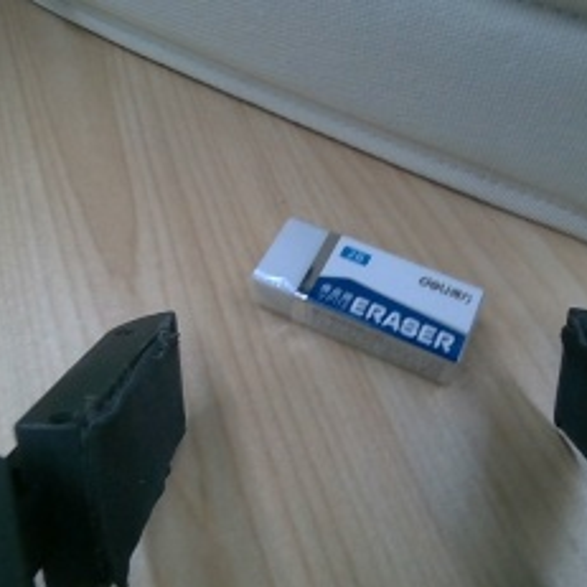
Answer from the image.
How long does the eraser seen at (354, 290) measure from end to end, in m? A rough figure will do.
0.04m.

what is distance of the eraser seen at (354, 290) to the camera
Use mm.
105mm.

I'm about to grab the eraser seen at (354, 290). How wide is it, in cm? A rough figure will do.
2cm.

